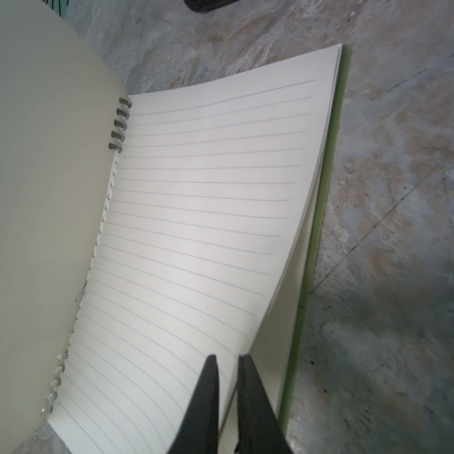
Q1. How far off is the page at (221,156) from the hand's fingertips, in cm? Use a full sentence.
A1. The gap from the gripper tips to the page at (221,156) is around 11.2cm.

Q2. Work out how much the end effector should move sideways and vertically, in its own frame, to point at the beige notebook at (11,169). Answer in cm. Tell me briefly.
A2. You'd move 12.6cm left and 4.8cm up.

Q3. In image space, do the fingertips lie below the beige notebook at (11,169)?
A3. Yes.

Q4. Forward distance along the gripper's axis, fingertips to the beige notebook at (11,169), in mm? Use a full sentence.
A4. Measured along the approach axis, the fingertips are short of the beige notebook at (11,169) by 84mm.

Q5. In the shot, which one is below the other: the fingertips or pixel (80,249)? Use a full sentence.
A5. The fingertips appear below pixel (80,249) in the shot.

